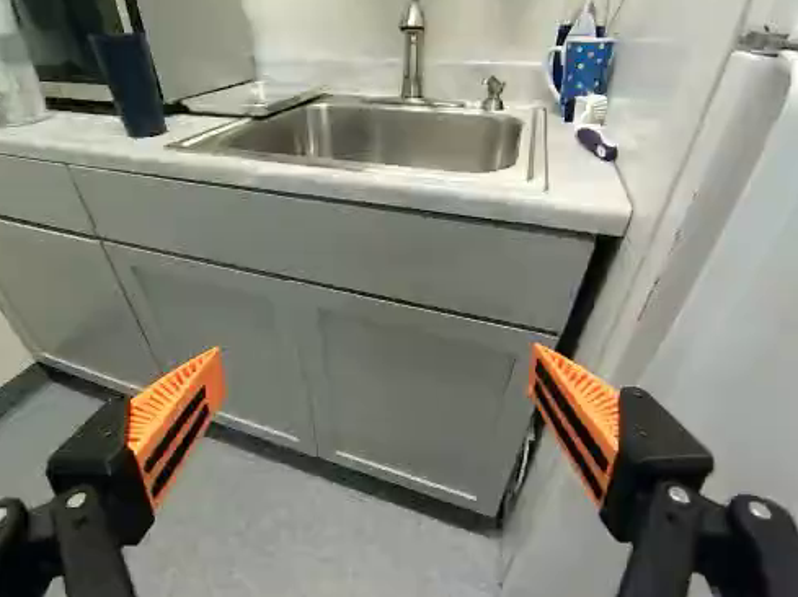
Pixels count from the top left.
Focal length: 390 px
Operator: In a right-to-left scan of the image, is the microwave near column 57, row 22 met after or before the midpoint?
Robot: after
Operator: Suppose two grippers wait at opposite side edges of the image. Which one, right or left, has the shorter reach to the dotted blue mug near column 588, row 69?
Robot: right
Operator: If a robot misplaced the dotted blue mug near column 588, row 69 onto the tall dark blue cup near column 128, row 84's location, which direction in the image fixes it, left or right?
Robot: right
